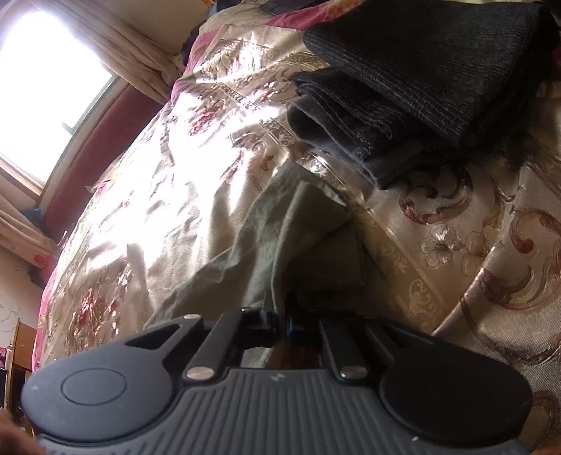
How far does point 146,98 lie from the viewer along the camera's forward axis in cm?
170.3

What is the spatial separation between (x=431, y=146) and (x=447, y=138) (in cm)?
1.7

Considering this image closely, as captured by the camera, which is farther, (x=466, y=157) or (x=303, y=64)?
(x=303, y=64)

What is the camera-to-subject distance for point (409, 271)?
0.121 metres

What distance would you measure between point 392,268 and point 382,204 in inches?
1.85

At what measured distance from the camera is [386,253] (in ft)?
0.446

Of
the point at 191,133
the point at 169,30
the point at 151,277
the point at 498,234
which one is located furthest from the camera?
the point at 169,30

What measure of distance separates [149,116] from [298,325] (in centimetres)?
223.4

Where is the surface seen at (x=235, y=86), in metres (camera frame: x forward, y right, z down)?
(0.504, -0.094, -0.331)

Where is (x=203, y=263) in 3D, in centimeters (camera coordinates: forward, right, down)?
(24.6, -7.2, 2.6)

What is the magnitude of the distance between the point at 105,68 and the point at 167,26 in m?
0.695

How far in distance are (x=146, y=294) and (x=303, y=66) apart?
364 millimetres

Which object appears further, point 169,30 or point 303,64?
point 169,30

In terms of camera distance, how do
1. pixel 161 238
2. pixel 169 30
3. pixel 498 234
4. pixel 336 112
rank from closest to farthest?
pixel 498 234, pixel 336 112, pixel 161 238, pixel 169 30

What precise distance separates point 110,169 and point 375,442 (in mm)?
2189

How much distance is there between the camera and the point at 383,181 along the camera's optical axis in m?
0.157

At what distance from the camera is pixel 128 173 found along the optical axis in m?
0.713

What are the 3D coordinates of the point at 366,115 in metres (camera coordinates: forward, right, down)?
(0.150, 0.058, -0.078)

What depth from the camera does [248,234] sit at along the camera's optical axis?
191mm

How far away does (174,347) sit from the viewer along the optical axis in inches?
2.60

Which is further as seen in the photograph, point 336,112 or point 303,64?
point 303,64

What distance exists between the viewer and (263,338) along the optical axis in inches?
3.54

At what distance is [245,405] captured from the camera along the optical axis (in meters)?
0.046
